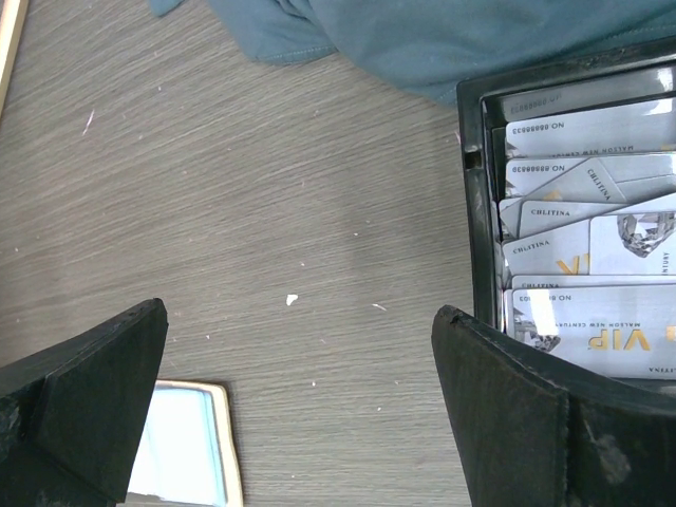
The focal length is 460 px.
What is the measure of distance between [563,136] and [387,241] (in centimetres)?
11.4

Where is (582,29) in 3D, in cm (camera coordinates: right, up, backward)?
(11.3, 10.4, -22.0)

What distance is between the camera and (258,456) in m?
0.350

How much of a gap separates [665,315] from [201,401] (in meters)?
0.305

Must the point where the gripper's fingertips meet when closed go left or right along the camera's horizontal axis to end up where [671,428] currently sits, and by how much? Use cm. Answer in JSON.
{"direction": "right", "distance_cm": 5.3}

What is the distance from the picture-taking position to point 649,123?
0.771ft

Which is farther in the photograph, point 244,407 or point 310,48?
point 244,407

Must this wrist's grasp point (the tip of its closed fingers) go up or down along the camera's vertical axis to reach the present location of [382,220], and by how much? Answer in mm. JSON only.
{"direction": "up", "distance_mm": 41}

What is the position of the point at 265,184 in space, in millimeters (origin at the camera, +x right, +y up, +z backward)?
(-52, 50, -327)

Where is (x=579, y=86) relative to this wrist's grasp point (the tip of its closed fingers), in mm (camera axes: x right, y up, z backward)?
(112, 89, -45)

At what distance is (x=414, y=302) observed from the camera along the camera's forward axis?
0.973 feet

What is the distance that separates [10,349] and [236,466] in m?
0.288

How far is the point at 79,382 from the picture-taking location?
0.295 ft

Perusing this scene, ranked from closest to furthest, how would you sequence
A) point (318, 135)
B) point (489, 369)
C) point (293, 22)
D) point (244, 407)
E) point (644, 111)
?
point (489, 369) → point (644, 111) → point (293, 22) → point (318, 135) → point (244, 407)

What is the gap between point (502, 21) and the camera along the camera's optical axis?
0.733ft

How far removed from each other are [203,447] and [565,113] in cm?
33.7

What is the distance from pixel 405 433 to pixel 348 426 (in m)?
0.040

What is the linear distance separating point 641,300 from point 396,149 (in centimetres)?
15.5

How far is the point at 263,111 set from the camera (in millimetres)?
322

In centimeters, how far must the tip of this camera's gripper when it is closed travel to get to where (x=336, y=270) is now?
16.6

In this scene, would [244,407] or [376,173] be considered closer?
[376,173]

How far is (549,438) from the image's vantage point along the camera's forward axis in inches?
3.20

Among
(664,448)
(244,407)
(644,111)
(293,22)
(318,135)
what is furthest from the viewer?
(244,407)

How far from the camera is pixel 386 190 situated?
297mm

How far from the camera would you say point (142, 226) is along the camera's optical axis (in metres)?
0.371

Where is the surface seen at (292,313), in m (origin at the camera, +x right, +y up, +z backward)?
(-0.034, -0.043, -0.328)

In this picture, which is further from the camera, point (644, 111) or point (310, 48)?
point (310, 48)
